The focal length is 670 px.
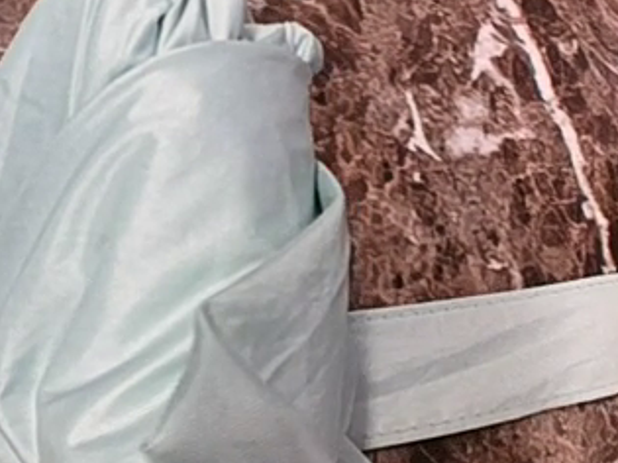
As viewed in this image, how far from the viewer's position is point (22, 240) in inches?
3.24

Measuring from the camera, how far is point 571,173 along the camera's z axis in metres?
0.17

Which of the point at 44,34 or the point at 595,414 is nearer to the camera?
the point at 44,34

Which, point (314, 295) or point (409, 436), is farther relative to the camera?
point (409, 436)

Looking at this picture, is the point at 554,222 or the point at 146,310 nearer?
the point at 146,310

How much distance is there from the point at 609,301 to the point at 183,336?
13.2 cm

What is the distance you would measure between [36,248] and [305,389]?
1.50 inches

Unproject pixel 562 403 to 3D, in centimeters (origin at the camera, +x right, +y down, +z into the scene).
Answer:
(6.3, 4.1, 15.5)

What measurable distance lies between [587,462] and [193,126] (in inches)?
5.27

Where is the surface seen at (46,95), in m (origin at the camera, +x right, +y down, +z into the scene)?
(-0.035, -0.018, 0.083)

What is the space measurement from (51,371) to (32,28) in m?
0.05

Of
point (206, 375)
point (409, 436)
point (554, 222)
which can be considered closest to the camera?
point (206, 375)

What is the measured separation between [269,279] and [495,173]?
103 millimetres

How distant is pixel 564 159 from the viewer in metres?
0.17

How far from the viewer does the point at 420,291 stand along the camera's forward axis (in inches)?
5.95

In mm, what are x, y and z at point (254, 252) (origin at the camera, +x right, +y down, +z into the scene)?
(-6, 2, 79)

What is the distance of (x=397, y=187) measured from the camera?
15.6cm

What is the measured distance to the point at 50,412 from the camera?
72mm

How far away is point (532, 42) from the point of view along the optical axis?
0.596ft

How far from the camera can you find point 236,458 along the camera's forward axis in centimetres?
6.9

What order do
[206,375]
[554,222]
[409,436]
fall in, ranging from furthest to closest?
[554,222] → [409,436] → [206,375]

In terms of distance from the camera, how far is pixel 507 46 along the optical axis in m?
0.18

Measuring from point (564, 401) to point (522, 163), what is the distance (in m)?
0.06
